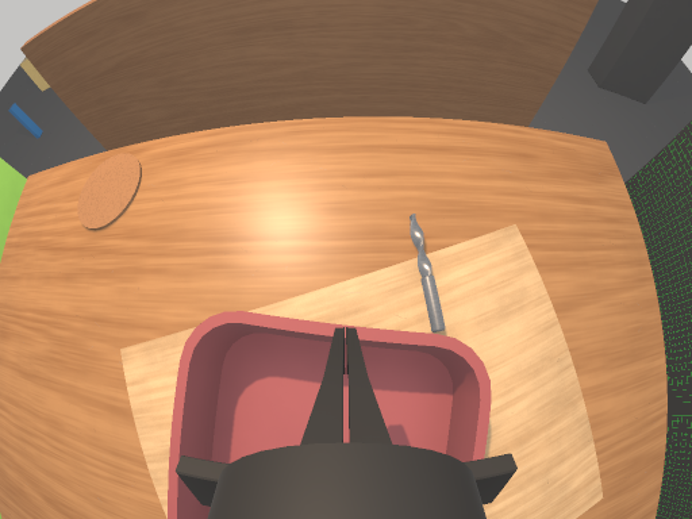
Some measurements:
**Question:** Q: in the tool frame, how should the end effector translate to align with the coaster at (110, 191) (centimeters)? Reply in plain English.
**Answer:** 25.8 centimeters to the left and 4.4 centimeters up, then it's aligned.

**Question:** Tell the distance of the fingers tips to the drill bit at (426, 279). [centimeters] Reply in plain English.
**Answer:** Roughly 11.2 centimeters.

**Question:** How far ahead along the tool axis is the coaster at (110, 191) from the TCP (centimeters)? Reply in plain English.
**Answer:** Estimated 17.2 centimeters.

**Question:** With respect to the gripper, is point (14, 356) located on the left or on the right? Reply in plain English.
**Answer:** I'd say left.

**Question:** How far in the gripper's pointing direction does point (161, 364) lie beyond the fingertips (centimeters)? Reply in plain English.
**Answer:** That'd be 5.7 centimeters.

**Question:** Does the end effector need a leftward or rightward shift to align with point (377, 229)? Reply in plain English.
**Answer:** Hmm, right.

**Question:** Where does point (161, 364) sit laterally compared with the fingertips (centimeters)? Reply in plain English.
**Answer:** Looks like 15.1 centimeters to the left.

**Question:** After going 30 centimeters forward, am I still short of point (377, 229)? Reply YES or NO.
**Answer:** NO

